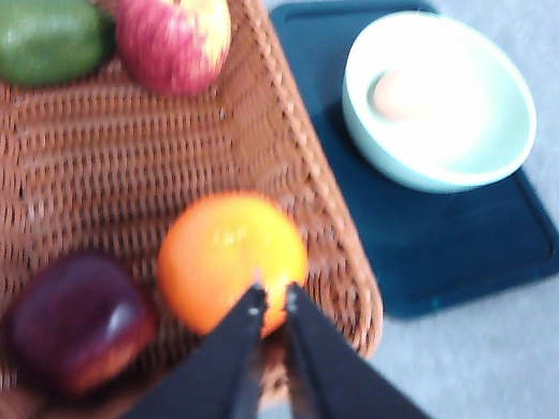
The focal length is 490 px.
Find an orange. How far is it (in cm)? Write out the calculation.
Position in the image: (233, 241)
Opposite edges: (158, 261), (307, 266)
Span in pixels = √((307 − 158)² + (266 − 261)²) = 149 px
Actual span ≈ 7.5 cm
Distance from the camera = focal length × actual span ÷ span in pixels = 490 × 7.5 ÷ 149 = 24.7 cm
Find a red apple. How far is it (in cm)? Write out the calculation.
Position in the image: (173, 31)
Opposite edges: (116, 24), (229, 41)
Span in pixels = √((229 − 116)² + (41 − 24)²) = 114 px
Actual span ≈ 6.7 cm
Distance from the camera = focal length × actual span ÷ span in pixels = 490 × 6.7 ÷ 114 = 28.8 cm
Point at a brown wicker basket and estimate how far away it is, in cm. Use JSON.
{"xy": [37, 175], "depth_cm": 29.2}
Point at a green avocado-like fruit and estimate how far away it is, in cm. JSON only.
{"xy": [42, 35], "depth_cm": 27.8}
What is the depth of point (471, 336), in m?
0.322
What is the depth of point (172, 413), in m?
0.073
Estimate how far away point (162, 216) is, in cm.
29.9
